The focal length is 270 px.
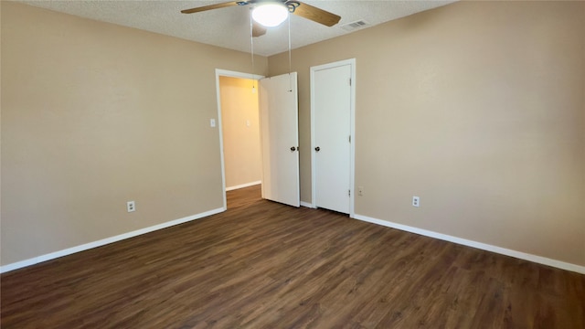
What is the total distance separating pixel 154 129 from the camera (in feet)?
11.1

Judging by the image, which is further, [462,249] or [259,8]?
[462,249]

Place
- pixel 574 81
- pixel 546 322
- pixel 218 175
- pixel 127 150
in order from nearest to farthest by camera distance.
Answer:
pixel 546 322 < pixel 574 81 < pixel 127 150 < pixel 218 175

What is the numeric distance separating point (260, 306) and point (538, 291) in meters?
2.13

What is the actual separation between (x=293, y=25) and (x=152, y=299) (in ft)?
10.0

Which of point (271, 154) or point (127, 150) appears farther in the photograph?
point (271, 154)

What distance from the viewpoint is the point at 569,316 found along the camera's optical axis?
1822mm

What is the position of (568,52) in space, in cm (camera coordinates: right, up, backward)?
(224, 91, -220)

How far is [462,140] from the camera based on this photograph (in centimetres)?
277

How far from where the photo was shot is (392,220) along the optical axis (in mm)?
3418

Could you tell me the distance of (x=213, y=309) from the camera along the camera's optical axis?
197cm

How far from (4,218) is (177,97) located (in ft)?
6.86

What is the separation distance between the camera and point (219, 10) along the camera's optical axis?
2676 millimetres

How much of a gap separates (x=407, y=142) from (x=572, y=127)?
4.42ft

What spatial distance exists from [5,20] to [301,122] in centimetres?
332

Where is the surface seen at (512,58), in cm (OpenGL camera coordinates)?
(198, 96, -244)

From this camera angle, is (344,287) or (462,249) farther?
(462,249)

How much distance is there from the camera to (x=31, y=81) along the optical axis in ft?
8.38

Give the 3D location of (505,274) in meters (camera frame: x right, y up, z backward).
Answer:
(1.82, -0.94, -2.32)

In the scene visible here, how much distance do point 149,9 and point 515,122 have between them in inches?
142

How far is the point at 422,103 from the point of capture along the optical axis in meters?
3.00

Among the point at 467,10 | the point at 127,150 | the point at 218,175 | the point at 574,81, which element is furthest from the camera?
the point at 218,175

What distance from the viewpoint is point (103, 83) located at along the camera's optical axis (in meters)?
2.97
